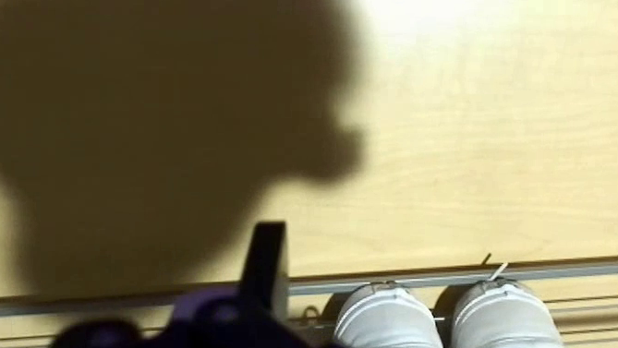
> How far away does the spot at (277,3) sit from the point where this was shot?
Its depth is about 0.477 meters.
> I want to know how far the spot at (84,236) is from the camera.
Roughly 0.528 meters.
> In this image, is the spot at (9,332) over 0.9 meters away from the camera? Yes or no?
no
> Range to the spot at (483,119)?
Roughly 0.508 meters.
> How far away from the viewer does the spot at (483,254) sit?
The spot at (483,254) sits about 0.544 meters away.
> distance from camera to the spot at (149,215)?
I'd say 0.524 meters.
> distance the spot at (84,236) and the spot at (483,119)
Straight line: 0.317 meters.
> Please compute the straight-line distance between the spot at (9,332) and the spot at (277,3).
Straight line: 0.333 meters.
